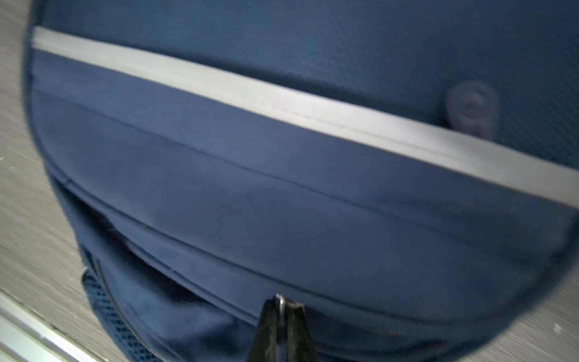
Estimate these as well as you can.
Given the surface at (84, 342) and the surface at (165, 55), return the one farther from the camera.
The surface at (84, 342)
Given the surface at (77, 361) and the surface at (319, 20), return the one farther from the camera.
The surface at (77, 361)
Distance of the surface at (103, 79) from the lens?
87 mm
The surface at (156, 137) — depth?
86 mm
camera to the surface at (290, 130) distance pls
71 mm
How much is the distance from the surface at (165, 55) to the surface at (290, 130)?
54 mm
